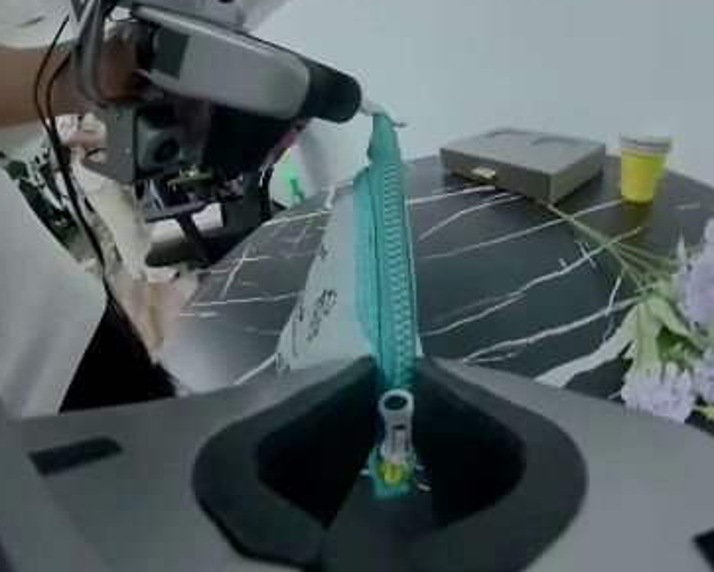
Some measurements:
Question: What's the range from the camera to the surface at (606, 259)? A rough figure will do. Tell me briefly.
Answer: Around 248 millimeters.

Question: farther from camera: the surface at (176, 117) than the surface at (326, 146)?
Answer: no

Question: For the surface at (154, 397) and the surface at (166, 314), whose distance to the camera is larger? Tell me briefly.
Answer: That's the surface at (166, 314).

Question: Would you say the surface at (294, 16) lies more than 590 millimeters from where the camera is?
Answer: yes

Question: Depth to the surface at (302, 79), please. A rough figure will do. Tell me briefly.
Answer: The surface at (302, 79) sits about 94 millimeters away.

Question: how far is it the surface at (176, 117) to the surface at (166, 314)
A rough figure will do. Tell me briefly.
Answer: Roughly 1875 millimeters.

